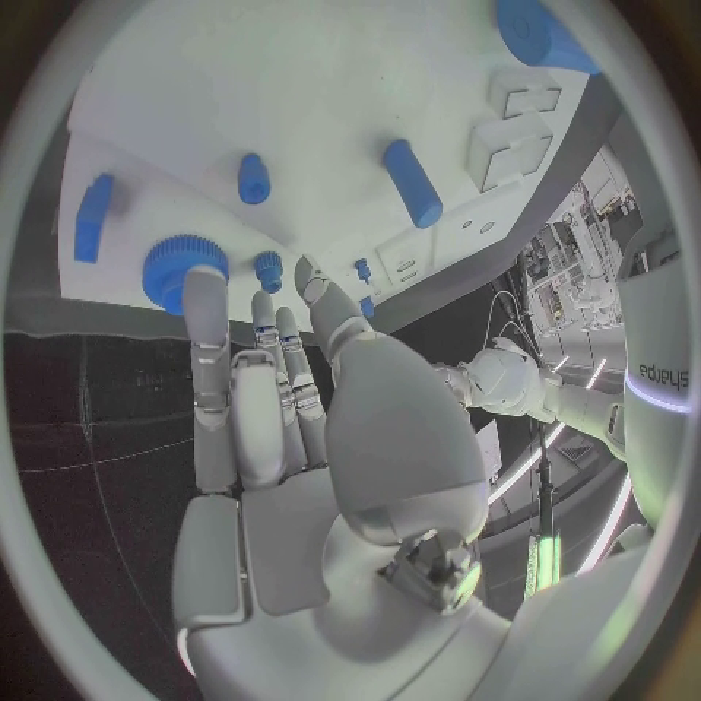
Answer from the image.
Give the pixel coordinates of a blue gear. (186,266)
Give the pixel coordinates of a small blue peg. (267,266)
